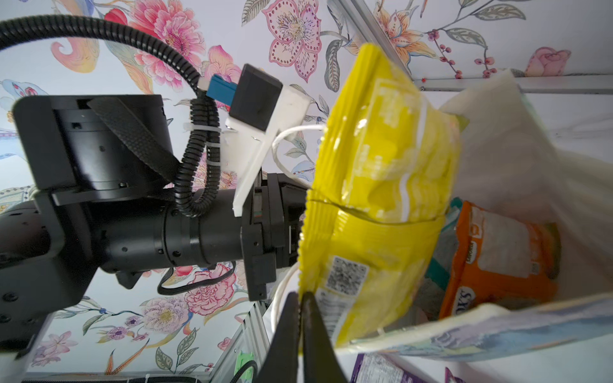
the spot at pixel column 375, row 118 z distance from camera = 7.6 centimetres.
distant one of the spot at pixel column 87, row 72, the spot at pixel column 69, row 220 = The spot at pixel column 87, row 72.
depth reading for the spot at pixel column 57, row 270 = 12.8 centimetres.
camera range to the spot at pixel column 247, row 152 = 15.5 centimetres.
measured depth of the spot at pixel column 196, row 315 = 59.7 centimetres.
